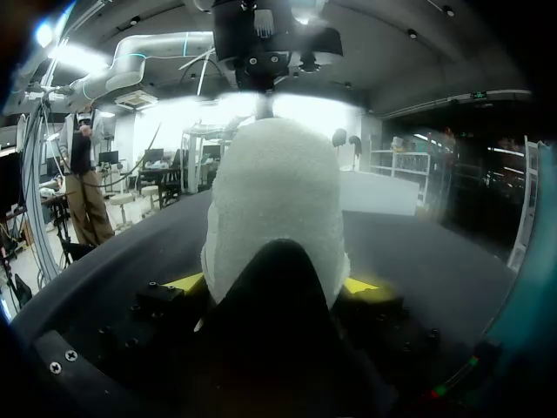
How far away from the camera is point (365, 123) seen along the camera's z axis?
4.21m

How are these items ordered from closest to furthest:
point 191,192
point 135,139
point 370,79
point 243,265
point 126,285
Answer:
point 243,265
point 126,285
point 191,192
point 370,79
point 135,139

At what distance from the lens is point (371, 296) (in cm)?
7.2

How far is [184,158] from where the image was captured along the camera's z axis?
1.98m

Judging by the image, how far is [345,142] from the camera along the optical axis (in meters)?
4.37

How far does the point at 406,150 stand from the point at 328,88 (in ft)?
8.19

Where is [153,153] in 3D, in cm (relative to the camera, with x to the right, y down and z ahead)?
(-327.9, -159.1, 413.5)

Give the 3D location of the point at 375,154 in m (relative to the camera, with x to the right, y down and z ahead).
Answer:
(2.834, -1.557, 4.305)

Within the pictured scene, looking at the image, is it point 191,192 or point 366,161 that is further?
point 366,161

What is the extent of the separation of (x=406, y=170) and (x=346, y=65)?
8.287 feet

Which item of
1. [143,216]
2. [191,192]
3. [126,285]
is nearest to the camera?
[126,285]

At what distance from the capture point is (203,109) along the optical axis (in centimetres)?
391.9

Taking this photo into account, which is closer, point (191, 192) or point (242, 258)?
point (242, 258)

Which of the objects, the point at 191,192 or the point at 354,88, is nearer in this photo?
the point at 191,192

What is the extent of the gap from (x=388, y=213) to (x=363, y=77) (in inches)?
171.97

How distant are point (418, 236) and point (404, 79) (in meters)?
4.30

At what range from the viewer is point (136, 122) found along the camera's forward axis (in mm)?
3844

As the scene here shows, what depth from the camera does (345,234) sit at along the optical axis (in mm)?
276

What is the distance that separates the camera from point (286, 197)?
0.07 m

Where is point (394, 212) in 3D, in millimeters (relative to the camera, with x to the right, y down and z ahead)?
(336, 4, 424)

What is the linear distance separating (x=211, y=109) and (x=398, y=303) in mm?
4936

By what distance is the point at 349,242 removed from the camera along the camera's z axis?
247 millimetres

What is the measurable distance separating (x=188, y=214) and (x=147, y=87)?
493.8 centimetres
